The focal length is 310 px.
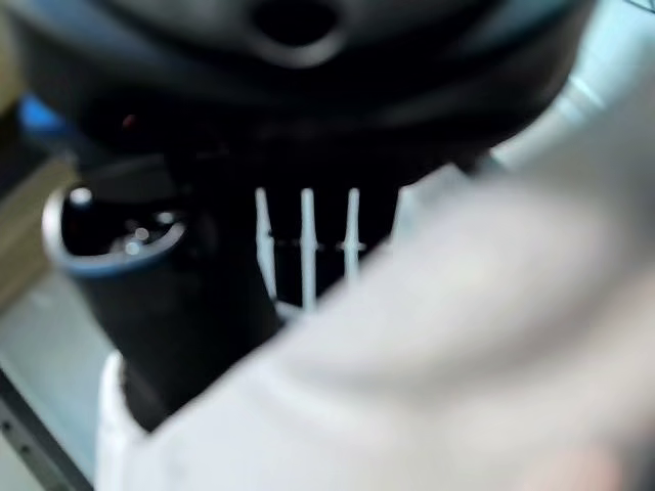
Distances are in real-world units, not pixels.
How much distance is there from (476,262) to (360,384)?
0.152 feet

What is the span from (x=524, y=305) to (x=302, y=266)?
6.8 centimetres

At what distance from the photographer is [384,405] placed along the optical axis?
2.44 inches

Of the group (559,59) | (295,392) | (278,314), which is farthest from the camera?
(278,314)

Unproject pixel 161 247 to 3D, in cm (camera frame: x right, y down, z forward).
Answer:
(-3.3, -0.2, 6.1)

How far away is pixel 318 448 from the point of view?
6.1 centimetres

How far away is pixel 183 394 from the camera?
0.257ft

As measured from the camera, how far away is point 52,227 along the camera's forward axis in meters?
0.060

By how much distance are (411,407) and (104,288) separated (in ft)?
0.214

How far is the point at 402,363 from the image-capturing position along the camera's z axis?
68mm

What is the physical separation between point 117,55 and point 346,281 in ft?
0.294

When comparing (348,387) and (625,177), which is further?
(625,177)

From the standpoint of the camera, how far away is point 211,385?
0.258 feet

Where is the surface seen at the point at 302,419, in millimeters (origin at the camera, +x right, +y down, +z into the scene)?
(-5, 35, 65)

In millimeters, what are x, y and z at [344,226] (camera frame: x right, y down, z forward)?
(7, -10, 109)

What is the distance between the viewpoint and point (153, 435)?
77mm

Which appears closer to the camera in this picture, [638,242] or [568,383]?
[568,383]

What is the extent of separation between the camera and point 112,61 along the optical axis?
42 millimetres

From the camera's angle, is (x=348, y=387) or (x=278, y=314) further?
(x=278, y=314)

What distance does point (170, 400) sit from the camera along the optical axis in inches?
3.09

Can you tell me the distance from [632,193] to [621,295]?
0.047m

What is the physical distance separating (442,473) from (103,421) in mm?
86

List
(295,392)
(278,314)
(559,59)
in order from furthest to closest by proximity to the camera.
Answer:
(278,314), (295,392), (559,59)
